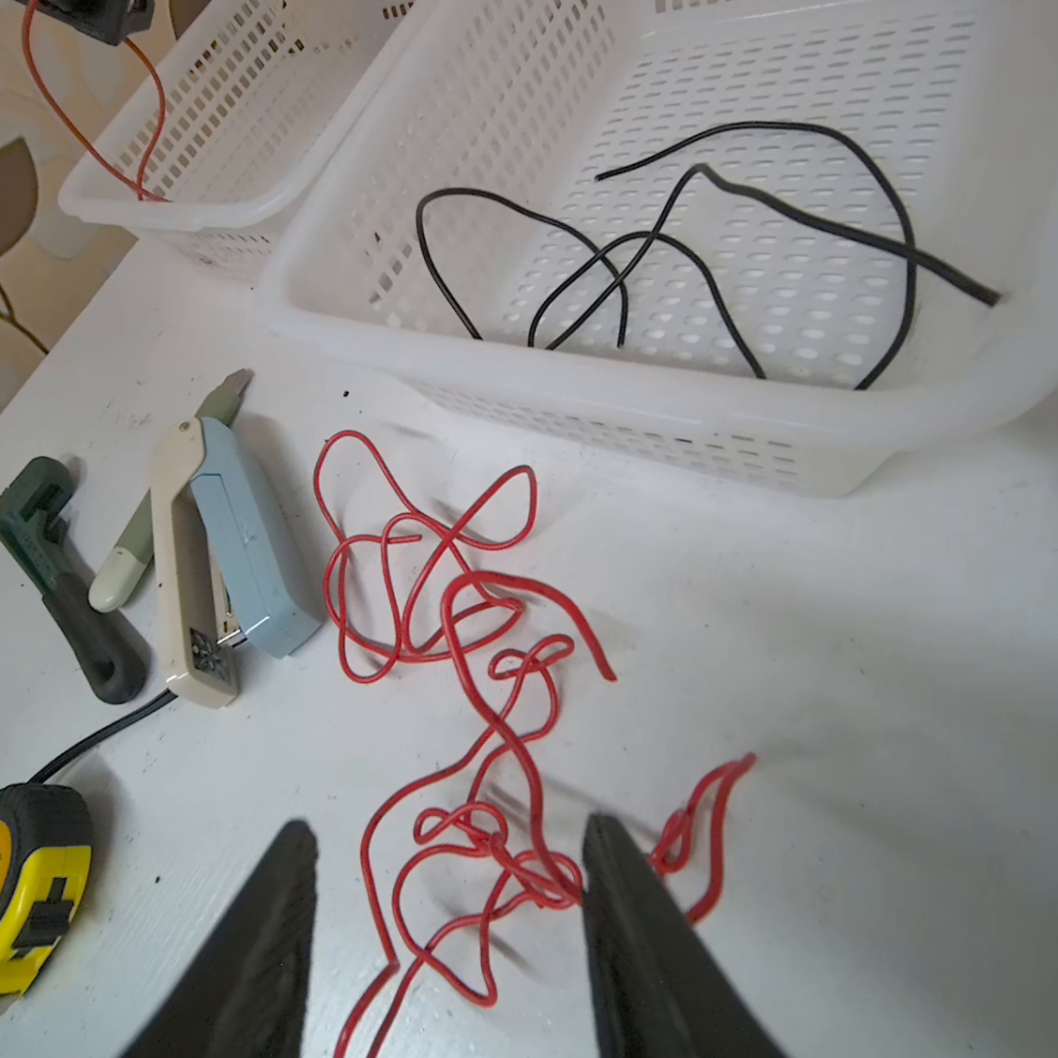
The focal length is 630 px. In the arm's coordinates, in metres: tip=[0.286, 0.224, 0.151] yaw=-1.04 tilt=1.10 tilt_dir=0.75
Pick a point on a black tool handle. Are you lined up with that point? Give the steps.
Black tool handle: at (116, 672)
Going straight down, the gripper lands at: (616, 903)
Offset right in the image ≈ -0.241 m
Offset up in the image ≈ 0.102 m
Image right, in the arm's axes = (cos(yaw), sin(yaw)) = (cos(-1.04), sin(-1.04)) = (0.506, -0.862)
Image up, in the arm's axes = (-sin(yaw), cos(yaw)) = (0.862, 0.506)
Move = offset right * image right + offset up * image up = -0.241 * (0.506, -0.862) + 0.102 * (0.862, 0.506) = (-0.034, 0.259) m
New position = tip + move = (0.286, 0.224) + (-0.034, 0.259) = (0.252, 0.483) m
Length of the move = sqrt((-0.034)^2 + 0.259^2) = 0.261 m
Lined up (within 0.02 m)? 0.261 >= 0.02, so no
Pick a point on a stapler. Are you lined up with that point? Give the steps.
Stapler: at (234, 586)
Going straight down, the gripper lands at: (616, 903)
Offset right in the image ≈ -0.151 m
Offset up in the image ≈ 0.120 m
Image right, in the arm's axes = (cos(yaw), sin(yaw)) = (cos(-1.04), sin(-1.04)) = (0.506, -0.862)
Image up, in the arm's axes = (-sin(yaw), cos(yaw)) = (0.862, 0.506)
Move = offset right * image right + offset up * image up = -0.151 * (0.506, -0.862) + 0.120 * (0.862, 0.506) = (0.027, 0.191) m
New position = tip + move = (0.286, 0.224) + (0.027, 0.191) = (0.313, 0.415) m
Length of the move = sqrt(0.027^2 + 0.191^2) = 0.193 m
Lined up (within 0.02 m)? 0.193 >= 0.02, so no
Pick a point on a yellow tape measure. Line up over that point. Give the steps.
Yellow tape measure: at (16, 879)
Going straight down, the gripper lands at: (616, 903)
Offset right in the image ≈ -0.243 m
Offset up in the image ≈ 0.013 m
Image right, in the arm's axes = (cos(yaw), sin(yaw)) = (cos(-1.04), sin(-1.04)) = (0.506, -0.862)
Image up, in the arm's axes = (-sin(yaw), cos(yaw)) = (0.862, 0.506)
Move = offset right * image right + offset up * image up = -0.243 * (0.506, -0.862) + 0.013 * (0.862, 0.506) = (-0.112, 0.216) m
New position = tip + move = (0.286, 0.224) + (-0.112, 0.216) = (0.174, 0.440) m
Length of the move = sqrt((-0.112)^2 + 0.216^2) = 0.243 m
Lined up already (within 0.02 m)? 0.243 >= 0.02, so no
